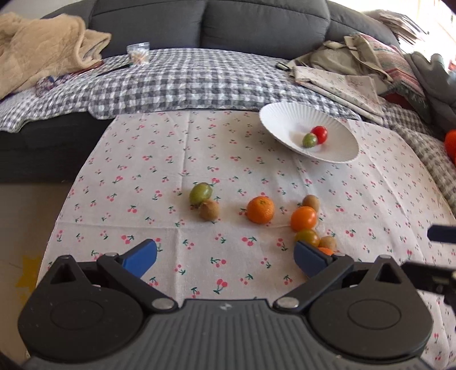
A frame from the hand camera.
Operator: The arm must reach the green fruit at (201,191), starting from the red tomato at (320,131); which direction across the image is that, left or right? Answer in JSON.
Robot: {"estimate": "left"}
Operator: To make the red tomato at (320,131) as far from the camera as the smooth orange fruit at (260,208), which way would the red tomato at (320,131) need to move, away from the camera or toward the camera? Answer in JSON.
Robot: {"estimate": "toward the camera"}
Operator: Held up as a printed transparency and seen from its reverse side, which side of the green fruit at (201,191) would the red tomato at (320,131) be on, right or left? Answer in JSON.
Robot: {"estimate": "left"}
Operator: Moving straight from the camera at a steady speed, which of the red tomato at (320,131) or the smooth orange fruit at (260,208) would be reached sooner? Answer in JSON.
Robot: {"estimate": "the smooth orange fruit"}
